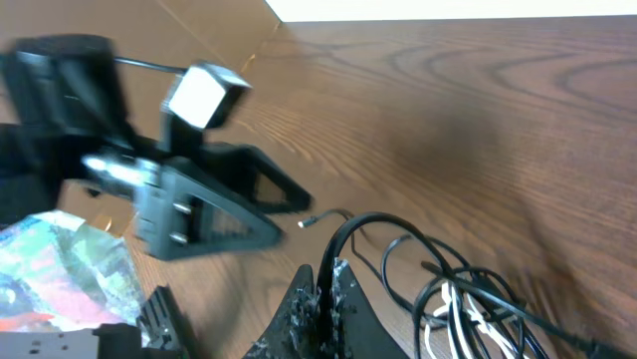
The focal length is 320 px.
Query: Tell me by how much the colourful packet at x=60, y=261 is farther from the camera than the coil at x=468, y=300.
A: 1.111 metres B: 0.619 metres
Result: B
Query: between pixel x=457, y=217 and pixel x=303, y=228 which is further from camera
A: pixel x=457, y=217 B: pixel x=303, y=228
Result: B
Query: Estimate the camera's range to pixel x=460, y=126.
A: 0.263 metres B: 0.461 metres
Result: B
Query: So which is further, pixel x=146, y=197 or pixel x=262, y=316?
A: pixel x=262, y=316 B: pixel x=146, y=197
Result: A
